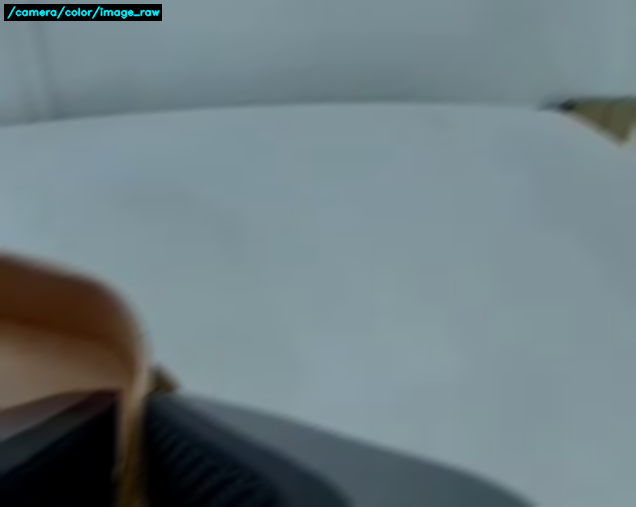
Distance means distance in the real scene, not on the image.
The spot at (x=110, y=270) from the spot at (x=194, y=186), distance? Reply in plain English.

The distance is about 12.4 centimetres.

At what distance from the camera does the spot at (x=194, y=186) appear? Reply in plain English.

Roughly 33.5 centimetres from the viewpoint.

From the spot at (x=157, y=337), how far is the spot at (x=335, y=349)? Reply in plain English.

The distance is about 11.2 centimetres.

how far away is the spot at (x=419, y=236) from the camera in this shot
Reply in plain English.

Close to 34.1 centimetres.

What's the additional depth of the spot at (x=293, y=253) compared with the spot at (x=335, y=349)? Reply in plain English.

Roughly 5.1 centimetres.

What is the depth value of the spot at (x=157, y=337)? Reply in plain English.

Somewhere near 22.0 centimetres.

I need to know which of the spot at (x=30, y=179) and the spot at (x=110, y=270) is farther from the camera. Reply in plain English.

The spot at (x=30, y=179) is farther.

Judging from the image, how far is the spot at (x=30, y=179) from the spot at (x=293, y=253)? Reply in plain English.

I get 27.6 centimetres.

